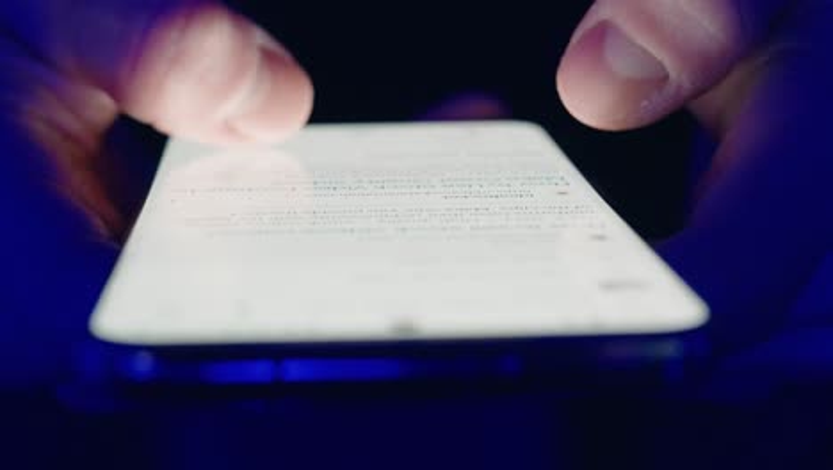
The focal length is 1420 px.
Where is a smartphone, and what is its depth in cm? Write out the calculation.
Pixel: (385, 244)
Edges: (123, 250), (705, 308)
Size in the image = √((705 - 123)² + (308 - 250)²) = 585 px
Real size ≈ 7.2 cm
Depth = focal length · real size / size in the image = 1420 · 7.2 / 585 = 17.5 cm
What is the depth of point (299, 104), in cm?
22.6
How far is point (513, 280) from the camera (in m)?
0.165
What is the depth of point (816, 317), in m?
0.234
